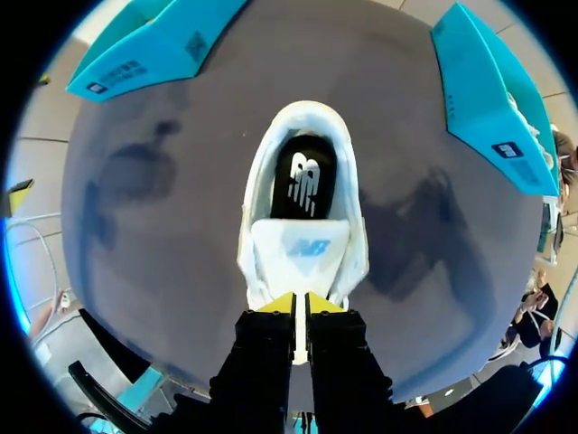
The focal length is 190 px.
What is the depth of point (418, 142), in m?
0.218
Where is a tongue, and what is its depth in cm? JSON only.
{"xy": [300, 252], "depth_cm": 12.2}
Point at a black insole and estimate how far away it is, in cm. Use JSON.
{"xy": [305, 172], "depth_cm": 17.9}
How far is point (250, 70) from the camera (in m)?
0.201
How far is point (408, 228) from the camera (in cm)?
23.3
